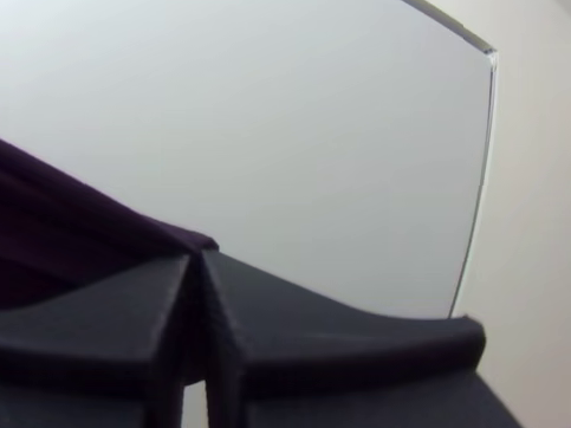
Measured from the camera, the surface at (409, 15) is 65.1 cm away.
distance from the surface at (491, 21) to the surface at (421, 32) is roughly 23.7 cm
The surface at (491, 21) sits 73.6 cm from the camera.
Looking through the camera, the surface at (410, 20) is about 65.1 cm away.
